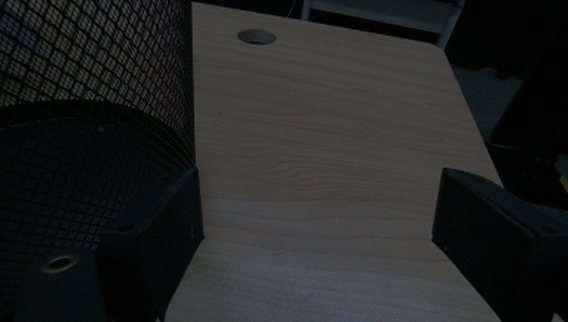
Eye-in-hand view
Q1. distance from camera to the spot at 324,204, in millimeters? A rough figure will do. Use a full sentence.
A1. From the lens, the spot at 324,204 is about 220 millimetres away.

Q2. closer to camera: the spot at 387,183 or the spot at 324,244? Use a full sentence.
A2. Between the spot at 387,183 and the spot at 324,244, the one closer to the camera is the spot at 324,244.

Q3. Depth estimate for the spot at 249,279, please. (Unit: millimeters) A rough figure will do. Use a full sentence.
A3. The camera sees the spot at 249,279 at a depth of 176 millimetres.

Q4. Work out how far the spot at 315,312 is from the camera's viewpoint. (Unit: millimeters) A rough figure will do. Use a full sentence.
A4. Measured from the camera, the spot at 315,312 is 167 millimetres away.

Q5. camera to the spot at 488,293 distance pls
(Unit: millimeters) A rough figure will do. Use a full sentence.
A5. In this image, the depth of the spot at 488,293 is roughly 76 millimetres.

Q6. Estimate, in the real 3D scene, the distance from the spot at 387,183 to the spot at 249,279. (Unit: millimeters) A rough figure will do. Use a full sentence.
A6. In the real scene, the spot at 387,183 and the spot at 249,279 are separated by 126 millimetres, point to point.

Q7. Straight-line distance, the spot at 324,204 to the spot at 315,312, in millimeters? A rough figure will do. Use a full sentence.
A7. Measured in 3D, the distance from the spot at 324,204 to the spot at 315,312 is 74 millimetres.

